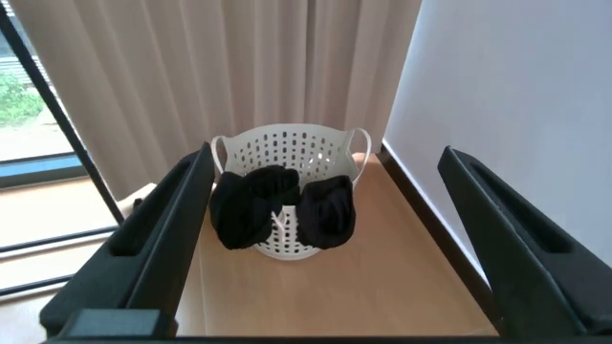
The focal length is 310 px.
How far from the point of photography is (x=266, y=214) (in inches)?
29.05
